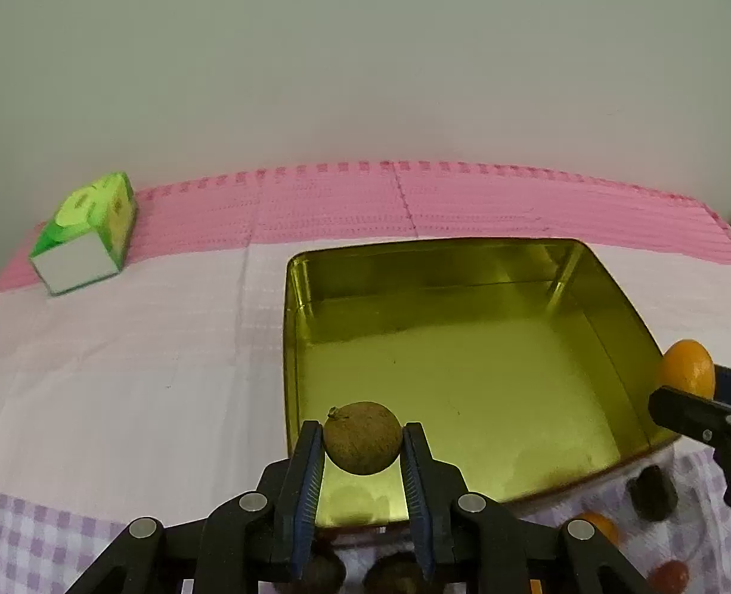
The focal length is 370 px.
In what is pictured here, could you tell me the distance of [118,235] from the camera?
31.8 centimetres

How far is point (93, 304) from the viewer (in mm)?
284

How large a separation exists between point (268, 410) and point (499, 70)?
1.459ft

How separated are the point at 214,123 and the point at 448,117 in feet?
0.94

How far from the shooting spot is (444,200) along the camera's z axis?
39.1 centimetres

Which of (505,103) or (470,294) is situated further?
(505,103)

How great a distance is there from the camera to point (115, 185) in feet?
1.09

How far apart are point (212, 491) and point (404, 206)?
1.044ft

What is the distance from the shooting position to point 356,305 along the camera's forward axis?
0.28 metres

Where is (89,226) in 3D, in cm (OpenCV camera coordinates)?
(-25.9, -7.5, 27.2)

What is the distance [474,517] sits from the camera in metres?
0.07

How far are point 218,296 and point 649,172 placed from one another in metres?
0.65

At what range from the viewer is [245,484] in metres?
0.18

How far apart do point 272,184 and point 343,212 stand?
4.26 inches

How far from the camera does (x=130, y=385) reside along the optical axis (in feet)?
0.74

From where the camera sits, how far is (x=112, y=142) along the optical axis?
0.37 metres

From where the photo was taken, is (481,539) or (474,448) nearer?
(481,539)

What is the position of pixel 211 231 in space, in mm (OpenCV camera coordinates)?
(-159, -71, 354)

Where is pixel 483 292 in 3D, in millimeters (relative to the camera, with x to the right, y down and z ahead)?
(96, -5, 288)

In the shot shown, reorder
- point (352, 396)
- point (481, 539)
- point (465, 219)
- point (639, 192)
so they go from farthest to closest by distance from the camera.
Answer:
point (639, 192) > point (465, 219) > point (352, 396) > point (481, 539)

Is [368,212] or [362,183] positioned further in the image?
[362,183]

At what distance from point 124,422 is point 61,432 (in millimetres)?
64

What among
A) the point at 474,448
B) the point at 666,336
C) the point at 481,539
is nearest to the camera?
the point at 481,539
